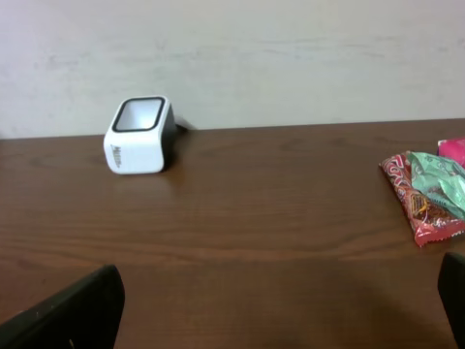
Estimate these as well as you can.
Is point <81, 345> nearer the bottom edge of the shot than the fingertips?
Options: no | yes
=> yes
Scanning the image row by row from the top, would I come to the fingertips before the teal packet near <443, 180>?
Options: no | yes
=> no
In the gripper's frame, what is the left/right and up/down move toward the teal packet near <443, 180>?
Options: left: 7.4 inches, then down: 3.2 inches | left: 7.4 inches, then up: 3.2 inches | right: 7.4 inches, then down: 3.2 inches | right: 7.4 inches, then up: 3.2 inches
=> right: 7.4 inches, then down: 3.2 inches
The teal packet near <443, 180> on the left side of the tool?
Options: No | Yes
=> No
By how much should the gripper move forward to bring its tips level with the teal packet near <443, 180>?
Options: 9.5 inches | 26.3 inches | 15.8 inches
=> 9.5 inches
